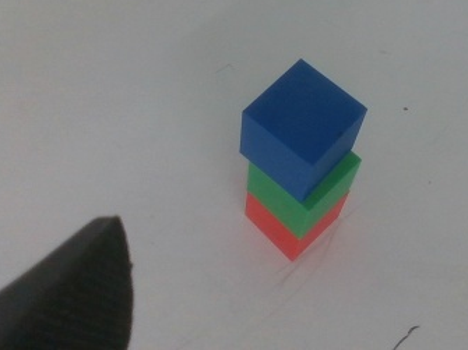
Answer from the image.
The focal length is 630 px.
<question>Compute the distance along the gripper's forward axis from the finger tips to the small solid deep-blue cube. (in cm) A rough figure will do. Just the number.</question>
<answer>21</answer>
